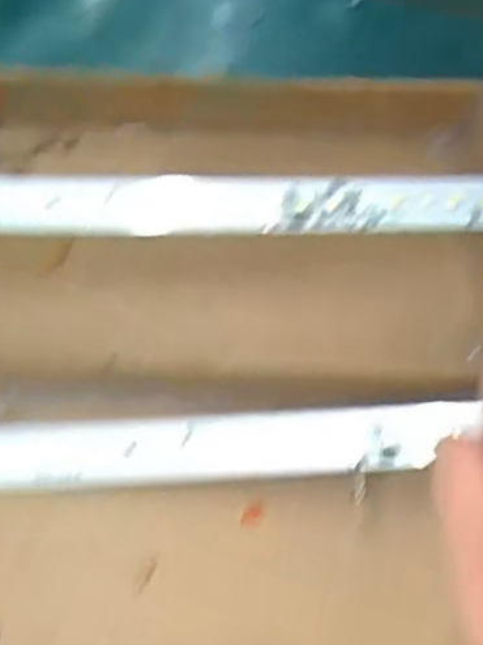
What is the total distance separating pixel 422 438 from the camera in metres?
0.27

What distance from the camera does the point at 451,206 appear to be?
28.8cm

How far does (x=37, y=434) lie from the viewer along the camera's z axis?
298 millimetres

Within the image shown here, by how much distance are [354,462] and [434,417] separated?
0.03 meters

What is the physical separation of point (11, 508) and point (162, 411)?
0.06m

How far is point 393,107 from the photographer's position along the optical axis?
0.31 metres

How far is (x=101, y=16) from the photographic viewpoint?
352mm

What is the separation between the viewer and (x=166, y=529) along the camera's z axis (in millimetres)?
297

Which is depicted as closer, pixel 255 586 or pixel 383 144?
pixel 255 586

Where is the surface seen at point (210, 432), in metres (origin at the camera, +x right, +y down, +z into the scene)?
(-0.010, 0.035, 0.287)

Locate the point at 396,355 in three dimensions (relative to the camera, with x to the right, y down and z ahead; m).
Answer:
(0.057, 0.012, 0.322)

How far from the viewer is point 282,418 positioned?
28.5 cm

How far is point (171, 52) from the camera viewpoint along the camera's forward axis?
358 millimetres

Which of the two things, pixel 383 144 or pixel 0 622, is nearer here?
pixel 0 622

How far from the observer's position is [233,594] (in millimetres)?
290

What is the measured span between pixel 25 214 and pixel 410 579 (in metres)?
0.17

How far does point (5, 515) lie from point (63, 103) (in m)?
0.15

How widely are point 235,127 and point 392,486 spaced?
14.3 cm

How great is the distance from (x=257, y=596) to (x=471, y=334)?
0.12 metres

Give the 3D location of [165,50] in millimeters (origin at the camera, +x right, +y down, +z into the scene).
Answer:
(-32, -114, 357)
